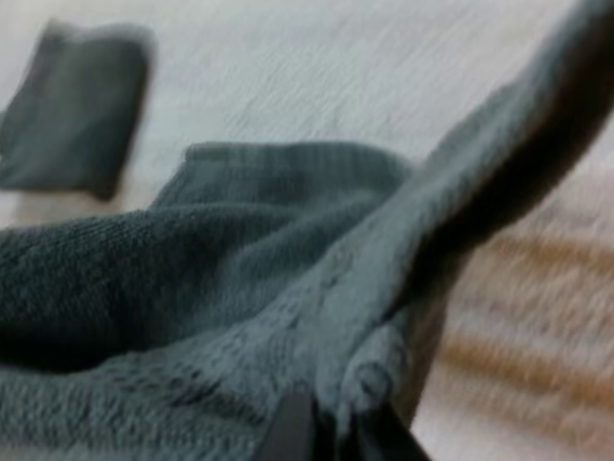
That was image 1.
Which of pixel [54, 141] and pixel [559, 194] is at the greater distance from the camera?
pixel [54, 141]
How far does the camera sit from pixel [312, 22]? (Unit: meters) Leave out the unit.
0.445
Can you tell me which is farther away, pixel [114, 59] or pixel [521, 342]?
pixel [114, 59]
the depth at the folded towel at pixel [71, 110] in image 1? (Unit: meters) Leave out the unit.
0.518
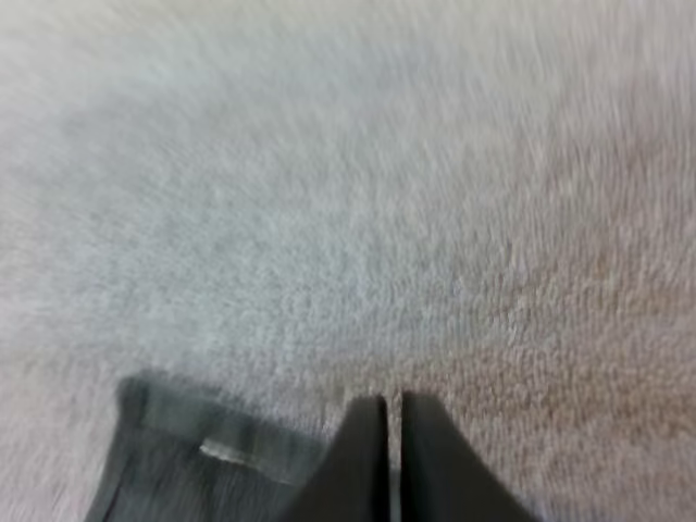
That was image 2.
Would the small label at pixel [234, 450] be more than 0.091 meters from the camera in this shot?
Yep
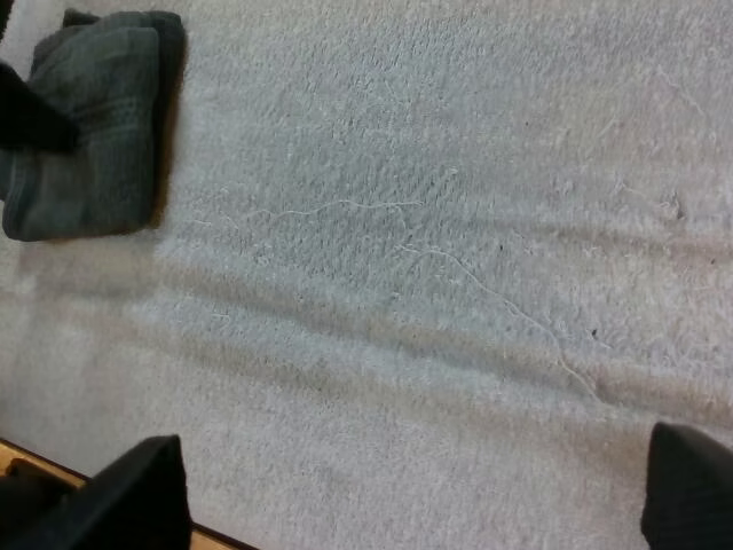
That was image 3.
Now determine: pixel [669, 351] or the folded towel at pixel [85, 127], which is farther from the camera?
folded towel at pixel [85, 127]
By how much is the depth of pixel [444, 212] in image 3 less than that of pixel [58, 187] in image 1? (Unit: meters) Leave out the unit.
0.162
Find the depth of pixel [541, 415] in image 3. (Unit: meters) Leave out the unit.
0.308
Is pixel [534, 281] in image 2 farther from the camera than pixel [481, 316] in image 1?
Nope
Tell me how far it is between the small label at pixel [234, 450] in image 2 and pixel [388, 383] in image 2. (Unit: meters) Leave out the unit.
0.054
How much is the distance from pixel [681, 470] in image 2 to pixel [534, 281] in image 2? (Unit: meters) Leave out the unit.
0.063
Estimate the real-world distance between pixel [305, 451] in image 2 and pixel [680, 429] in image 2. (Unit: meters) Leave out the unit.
0.103
